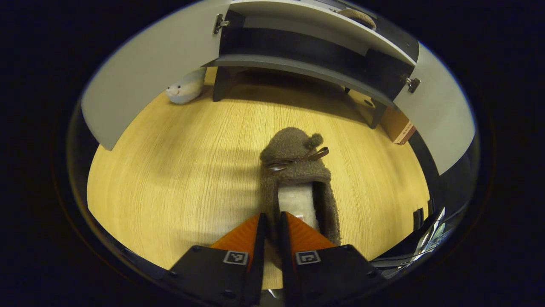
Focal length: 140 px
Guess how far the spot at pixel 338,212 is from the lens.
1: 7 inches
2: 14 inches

1

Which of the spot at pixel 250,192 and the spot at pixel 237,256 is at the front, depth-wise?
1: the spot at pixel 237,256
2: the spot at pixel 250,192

1

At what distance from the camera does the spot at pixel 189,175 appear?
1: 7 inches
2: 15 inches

1

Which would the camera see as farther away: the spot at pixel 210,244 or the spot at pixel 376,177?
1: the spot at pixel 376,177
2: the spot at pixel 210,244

1

